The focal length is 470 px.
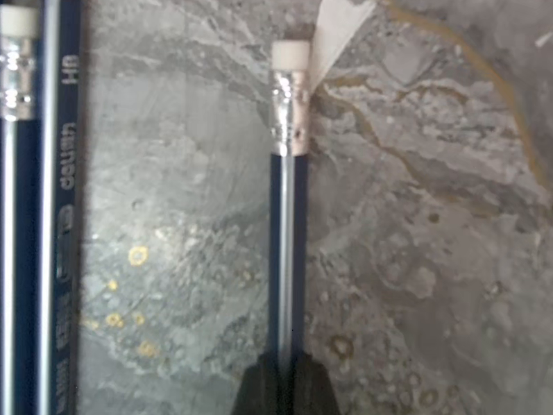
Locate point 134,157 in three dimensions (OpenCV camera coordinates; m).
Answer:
(-0.028, -0.010, 0.094)

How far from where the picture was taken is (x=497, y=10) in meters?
0.080

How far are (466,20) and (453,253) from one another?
42 millimetres

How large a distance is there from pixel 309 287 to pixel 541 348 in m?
0.048

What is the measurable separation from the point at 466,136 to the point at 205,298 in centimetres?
6.1

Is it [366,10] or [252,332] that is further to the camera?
[252,332]

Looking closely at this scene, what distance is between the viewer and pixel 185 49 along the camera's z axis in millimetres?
87

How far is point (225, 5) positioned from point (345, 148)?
0.034m

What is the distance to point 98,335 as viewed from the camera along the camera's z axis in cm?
10.6

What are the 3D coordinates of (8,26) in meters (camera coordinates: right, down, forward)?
(-0.050, -0.032, 0.085)

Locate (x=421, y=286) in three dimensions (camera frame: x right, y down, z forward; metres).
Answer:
(0.029, 0.014, 0.097)

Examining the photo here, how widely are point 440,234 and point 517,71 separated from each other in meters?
0.033

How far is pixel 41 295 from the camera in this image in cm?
10.0

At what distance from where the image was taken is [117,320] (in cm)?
10.5

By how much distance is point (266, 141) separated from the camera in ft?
0.297

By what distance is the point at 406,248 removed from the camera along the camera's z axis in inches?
3.73

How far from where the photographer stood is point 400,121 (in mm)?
87

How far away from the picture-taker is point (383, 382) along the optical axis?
104mm
